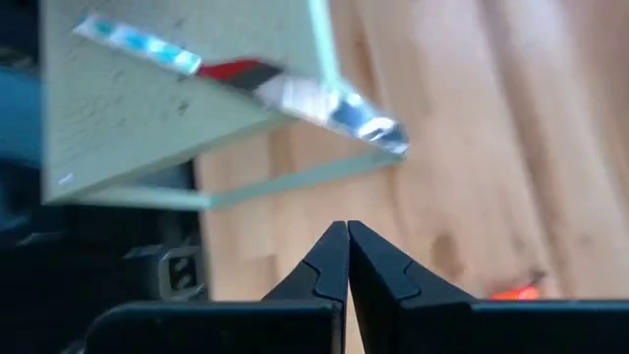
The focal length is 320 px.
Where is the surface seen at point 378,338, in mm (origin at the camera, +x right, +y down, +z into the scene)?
(13, 36, 70)

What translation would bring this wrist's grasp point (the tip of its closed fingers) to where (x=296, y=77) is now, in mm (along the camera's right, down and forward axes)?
(-21, -60, 22)

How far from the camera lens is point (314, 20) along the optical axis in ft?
0.43

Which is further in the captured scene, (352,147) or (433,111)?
(352,147)

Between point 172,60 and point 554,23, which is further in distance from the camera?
point 554,23

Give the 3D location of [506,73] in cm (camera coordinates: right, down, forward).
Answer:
(13.5, -7.5, 22.9)

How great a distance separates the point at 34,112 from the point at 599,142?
2.22 metres

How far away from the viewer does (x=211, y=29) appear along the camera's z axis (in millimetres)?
158

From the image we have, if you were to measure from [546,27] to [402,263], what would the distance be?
23.7 centimetres

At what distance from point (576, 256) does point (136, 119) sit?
284 mm

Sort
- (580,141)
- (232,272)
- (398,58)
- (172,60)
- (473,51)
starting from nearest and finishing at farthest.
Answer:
1. (172,60)
2. (580,141)
3. (473,51)
4. (398,58)
5. (232,272)

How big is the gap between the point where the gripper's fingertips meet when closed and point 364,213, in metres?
0.17

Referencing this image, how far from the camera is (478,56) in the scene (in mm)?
239

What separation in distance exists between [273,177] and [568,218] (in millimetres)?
240

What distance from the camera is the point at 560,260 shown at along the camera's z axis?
20.6cm

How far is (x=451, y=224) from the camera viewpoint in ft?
0.78

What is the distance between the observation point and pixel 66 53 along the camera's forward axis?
0.23 metres

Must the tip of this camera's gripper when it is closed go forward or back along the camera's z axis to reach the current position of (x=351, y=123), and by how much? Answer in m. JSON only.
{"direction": "forward", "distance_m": 0.054}

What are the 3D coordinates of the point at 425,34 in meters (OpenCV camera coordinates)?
(0.085, -0.116, 0.259)

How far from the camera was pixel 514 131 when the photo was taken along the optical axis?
0.22 metres

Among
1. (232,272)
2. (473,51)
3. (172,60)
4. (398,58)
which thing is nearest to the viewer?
(172,60)

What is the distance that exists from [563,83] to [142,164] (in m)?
0.27

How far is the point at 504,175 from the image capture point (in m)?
0.23

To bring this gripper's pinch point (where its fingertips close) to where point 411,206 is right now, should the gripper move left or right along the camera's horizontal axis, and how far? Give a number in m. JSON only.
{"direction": "right", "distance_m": 0.062}

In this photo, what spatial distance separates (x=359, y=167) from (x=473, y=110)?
9.9 centimetres

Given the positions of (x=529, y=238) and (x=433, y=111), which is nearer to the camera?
(x=529, y=238)

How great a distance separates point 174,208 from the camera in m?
0.35
